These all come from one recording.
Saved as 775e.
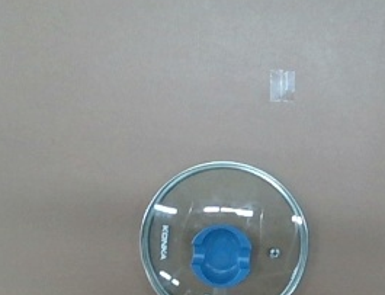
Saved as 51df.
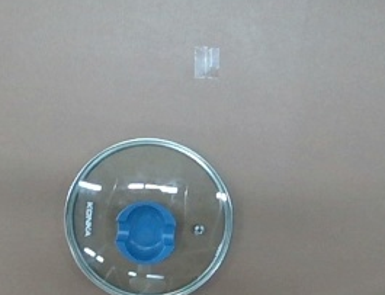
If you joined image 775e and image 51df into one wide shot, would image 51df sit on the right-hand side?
yes
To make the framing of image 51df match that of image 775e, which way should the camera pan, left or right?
left
